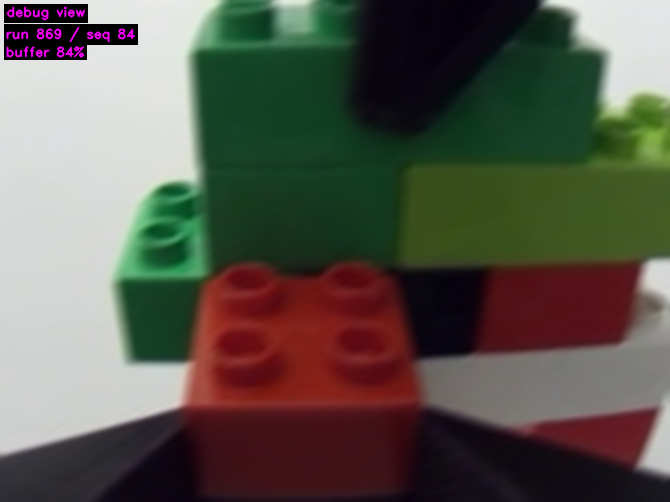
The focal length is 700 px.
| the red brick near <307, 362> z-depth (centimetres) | 9.9 |
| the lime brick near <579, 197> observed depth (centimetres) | 11.3 |
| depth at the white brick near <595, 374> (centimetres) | 13.0 |
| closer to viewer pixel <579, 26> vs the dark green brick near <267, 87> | dark green brick near <267, 87> |
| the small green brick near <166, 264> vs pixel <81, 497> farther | small green brick near <166, 264> |
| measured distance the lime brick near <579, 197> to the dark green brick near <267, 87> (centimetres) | 5.5 |
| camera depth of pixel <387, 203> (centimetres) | 11.3 |
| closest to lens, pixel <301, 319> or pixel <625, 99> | pixel <301, 319> |
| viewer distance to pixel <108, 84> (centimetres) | 36.9 |
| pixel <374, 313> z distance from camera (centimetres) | 10.9 |
